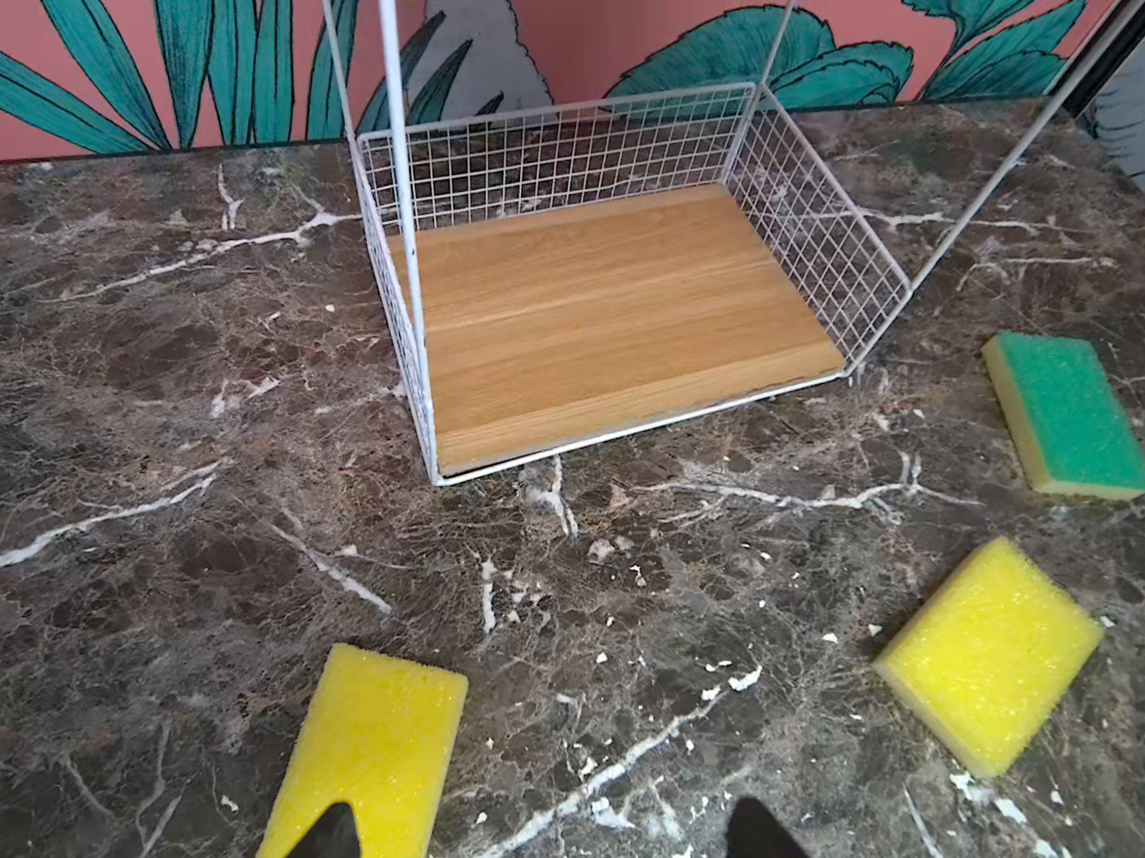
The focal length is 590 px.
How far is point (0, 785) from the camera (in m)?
0.269
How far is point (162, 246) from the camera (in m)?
0.421
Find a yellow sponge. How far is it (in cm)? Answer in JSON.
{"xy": [985, 657], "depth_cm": 31.3}
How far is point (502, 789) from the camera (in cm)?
28.6
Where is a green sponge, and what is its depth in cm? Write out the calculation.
Location: (1071, 433)
Edges: (1027, 335), (1099, 496)
Size in pixels = √((1099 − 1027)² + (496 − 335)²) = 176 px
Actual size ≈ 11.7 cm
Distance = focal length × actual size / size in pixels = 590 × 11.7 / 176 = 39.2 cm
